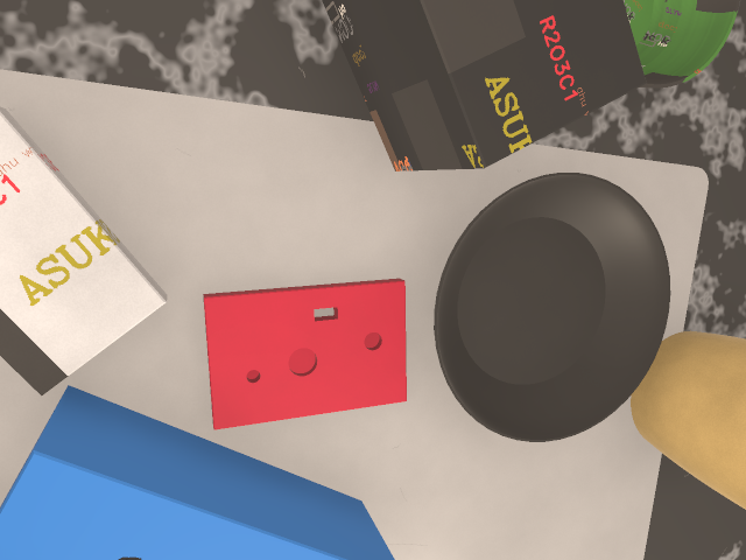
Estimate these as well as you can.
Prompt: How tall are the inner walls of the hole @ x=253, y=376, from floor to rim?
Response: 0.6 centimetres

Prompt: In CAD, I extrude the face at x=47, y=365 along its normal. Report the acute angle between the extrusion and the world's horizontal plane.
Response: 90°

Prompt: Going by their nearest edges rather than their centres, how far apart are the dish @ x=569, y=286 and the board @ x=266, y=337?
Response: 1.7 centimetres

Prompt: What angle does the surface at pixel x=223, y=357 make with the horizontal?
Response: 0°

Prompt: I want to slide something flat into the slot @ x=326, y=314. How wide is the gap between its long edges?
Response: 0.6 centimetres

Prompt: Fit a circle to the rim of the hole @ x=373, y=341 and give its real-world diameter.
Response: 1.0 centimetres

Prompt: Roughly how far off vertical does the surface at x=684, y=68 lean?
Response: 16°

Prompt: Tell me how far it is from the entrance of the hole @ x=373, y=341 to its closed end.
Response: 0.5 centimetres

